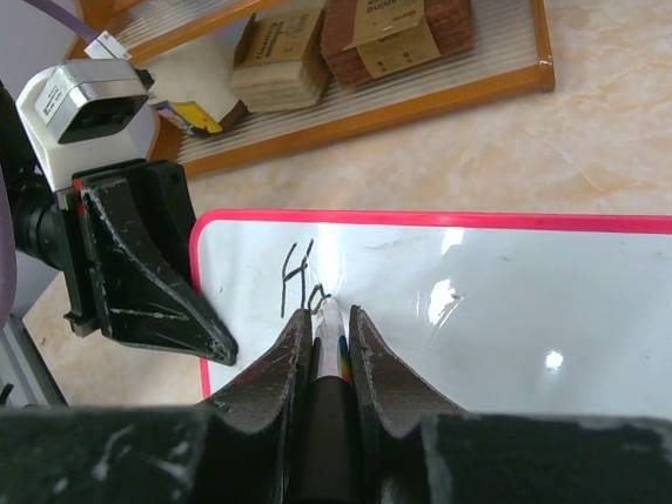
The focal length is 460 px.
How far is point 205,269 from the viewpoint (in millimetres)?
272

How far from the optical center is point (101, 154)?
0.881ft

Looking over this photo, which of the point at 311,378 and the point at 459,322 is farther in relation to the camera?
the point at 459,322

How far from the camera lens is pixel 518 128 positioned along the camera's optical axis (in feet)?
1.35

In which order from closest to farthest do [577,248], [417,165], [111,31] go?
[577,248]
[417,165]
[111,31]

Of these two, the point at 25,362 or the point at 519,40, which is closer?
the point at 519,40

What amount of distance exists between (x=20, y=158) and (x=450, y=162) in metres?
0.33

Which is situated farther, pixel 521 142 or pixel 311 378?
pixel 521 142

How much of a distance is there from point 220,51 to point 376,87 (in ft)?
0.60

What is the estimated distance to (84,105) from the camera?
0.23 m

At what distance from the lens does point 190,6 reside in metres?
0.48

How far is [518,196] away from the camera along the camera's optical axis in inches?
14.96

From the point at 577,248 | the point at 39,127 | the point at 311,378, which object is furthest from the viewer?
the point at 39,127

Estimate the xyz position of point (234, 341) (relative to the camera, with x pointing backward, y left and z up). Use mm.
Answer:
(-267, 59, -52)

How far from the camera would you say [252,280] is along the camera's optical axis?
25.2 centimetres

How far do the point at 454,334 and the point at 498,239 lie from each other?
0.146 feet

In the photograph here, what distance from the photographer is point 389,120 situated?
464mm

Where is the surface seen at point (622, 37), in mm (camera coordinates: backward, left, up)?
(-404, -256, 193)

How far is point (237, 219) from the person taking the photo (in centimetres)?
24.9

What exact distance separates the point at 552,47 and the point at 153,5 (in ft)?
1.45

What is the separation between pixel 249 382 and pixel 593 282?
0.424 feet

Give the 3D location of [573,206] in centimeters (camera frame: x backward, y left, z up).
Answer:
(-35.4, -18.6, 3.6)

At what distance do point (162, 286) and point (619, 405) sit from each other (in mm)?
225
